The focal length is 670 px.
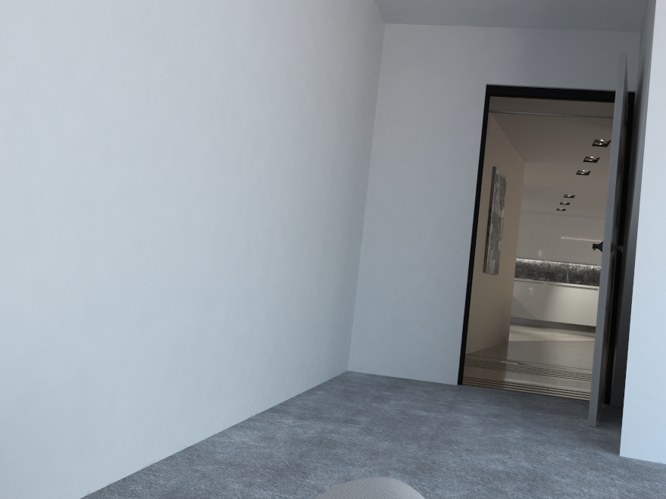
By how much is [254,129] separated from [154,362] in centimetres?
103

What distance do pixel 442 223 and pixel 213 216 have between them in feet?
8.07

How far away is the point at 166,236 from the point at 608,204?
2418mm

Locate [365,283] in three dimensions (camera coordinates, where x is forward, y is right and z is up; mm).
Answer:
(4691, 231, -239)

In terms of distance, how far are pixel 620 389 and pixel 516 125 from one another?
12.4 feet

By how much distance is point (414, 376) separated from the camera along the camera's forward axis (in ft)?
15.0

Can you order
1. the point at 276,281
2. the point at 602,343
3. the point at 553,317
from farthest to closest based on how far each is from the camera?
the point at 553,317
the point at 602,343
the point at 276,281

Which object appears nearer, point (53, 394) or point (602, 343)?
point (53, 394)

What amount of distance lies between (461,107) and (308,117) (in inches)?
65.3

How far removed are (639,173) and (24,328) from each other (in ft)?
9.74

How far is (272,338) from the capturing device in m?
3.14

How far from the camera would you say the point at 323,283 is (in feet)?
12.7

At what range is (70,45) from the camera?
1.61 meters

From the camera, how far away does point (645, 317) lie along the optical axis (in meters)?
2.82

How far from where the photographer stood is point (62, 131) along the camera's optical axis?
1.62 metres

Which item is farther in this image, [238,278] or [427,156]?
[427,156]

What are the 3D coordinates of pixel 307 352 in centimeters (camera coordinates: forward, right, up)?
(371, -13, -57)

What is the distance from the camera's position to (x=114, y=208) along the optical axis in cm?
185

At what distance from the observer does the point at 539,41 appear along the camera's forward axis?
448 cm

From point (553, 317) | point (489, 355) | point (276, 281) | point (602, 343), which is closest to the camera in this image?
point (276, 281)

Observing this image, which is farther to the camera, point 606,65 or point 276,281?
point 606,65

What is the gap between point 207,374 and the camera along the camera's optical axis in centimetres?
251

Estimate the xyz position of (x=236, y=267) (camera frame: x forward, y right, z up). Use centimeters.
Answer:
(266, -37, -7)
